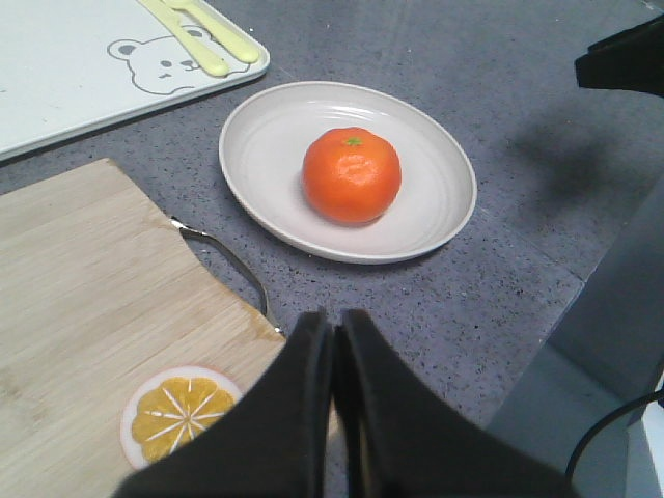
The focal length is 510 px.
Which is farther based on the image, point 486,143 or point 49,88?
point 486,143

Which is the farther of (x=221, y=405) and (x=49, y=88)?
(x=49, y=88)

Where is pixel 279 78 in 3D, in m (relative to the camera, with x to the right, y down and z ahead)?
(-0.052, -0.144, 0.497)

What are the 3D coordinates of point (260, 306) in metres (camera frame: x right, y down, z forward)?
(-0.044, 0.050, 0.314)

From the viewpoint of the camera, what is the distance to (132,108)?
0.396 m

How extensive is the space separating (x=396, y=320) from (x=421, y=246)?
62 millimetres

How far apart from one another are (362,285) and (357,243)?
1.44 inches

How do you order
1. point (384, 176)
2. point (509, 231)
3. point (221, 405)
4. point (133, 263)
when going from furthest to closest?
point (509, 231), point (384, 176), point (133, 263), point (221, 405)

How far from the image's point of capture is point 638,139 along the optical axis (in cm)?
54.1

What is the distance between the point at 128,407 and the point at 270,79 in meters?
0.339

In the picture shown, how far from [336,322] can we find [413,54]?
37.5 centimetres

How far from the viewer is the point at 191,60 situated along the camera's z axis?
1.565 feet

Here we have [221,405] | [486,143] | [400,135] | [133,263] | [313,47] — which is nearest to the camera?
[221,405]

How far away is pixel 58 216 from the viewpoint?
31.2 centimetres

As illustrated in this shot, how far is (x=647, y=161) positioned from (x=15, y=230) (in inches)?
21.69

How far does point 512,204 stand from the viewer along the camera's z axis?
0.431m

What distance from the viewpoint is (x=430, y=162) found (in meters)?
0.440

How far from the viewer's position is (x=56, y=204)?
1.040 feet

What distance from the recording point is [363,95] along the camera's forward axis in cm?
45.8

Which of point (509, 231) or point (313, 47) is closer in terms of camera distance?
point (509, 231)

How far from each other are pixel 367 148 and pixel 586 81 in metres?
0.167

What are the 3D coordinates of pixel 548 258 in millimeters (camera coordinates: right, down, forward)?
(166, 25, 394)

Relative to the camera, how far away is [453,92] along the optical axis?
53.8 centimetres
